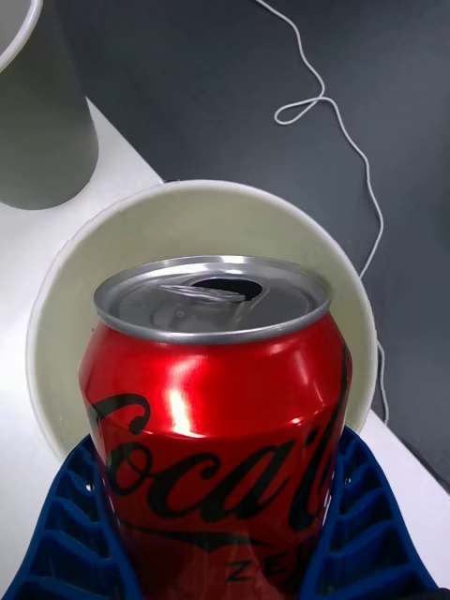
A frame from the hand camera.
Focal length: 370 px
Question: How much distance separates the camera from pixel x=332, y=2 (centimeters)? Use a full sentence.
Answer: The depth of pixel x=332, y=2 is 106.1 centimeters.

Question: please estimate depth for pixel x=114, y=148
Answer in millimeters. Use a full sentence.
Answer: Relative to the camera, pixel x=114, y=148 sits at a depth of 476 millimeters.

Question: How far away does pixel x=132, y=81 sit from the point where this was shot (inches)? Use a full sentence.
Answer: The camera is separated from pixel x=132, y=81 by 39.4 inches.

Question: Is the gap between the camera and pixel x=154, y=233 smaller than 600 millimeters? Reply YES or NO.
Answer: YES.

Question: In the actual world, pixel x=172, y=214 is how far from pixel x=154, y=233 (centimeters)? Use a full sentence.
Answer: A string stretched from pixel x=172, y=214 to pixel x=154, y=233 would measure 2.2 centimeters.

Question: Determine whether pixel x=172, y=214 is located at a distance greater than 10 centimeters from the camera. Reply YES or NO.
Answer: YES.

